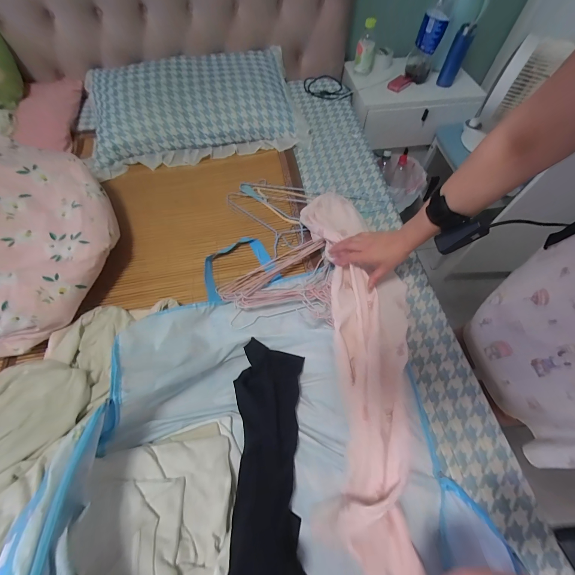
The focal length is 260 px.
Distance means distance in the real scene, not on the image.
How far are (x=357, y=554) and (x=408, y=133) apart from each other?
4.444 feet

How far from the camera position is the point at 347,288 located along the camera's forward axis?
59.9 centimetres

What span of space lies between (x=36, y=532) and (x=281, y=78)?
139.1 centimetres

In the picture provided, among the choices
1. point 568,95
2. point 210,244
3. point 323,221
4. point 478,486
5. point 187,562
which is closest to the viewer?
point 568,95

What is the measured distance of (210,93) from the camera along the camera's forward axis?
913mm

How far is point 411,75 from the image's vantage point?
1.094 m

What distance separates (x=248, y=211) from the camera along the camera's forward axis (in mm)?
816

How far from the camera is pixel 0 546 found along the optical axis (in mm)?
358

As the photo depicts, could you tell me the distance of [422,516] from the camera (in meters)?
0.446

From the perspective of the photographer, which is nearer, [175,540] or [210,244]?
[175,540]

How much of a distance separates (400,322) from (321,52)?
1.240 meters

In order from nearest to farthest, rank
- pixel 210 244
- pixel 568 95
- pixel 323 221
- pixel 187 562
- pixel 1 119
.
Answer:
pixel 568 95
pixel 187 562
pixel 323 221
pixel 210 244
pixel 1 119

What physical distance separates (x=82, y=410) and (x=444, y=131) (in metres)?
1.548

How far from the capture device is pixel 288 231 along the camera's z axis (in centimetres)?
76.8

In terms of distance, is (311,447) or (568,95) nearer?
(568,95)

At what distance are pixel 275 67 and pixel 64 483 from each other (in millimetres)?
1347

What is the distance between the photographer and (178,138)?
0.895m

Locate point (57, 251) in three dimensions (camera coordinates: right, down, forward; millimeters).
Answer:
(-523, -83, 597)

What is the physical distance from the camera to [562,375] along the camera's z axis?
448mm

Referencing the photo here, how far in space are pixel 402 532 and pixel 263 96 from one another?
1.190m

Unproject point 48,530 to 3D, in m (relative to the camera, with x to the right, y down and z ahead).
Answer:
(-0.247, 0.251, 0.271)

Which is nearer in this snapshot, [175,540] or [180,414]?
[175,540]

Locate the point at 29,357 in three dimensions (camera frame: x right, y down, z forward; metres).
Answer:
(-0.574, 0.155, 0.582)
